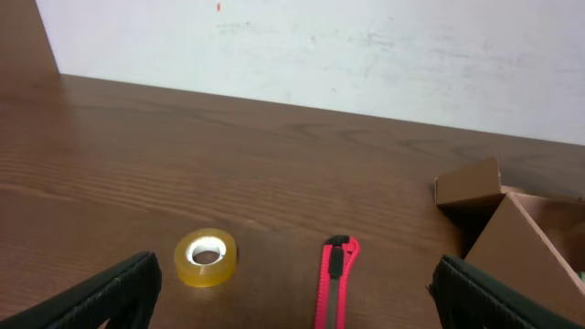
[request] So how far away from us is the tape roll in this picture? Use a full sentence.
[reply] The distance from the camera to the tape roll comes out to 28.9cm.
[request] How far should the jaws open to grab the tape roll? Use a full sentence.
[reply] The tape roll has a width of 5.6cm.
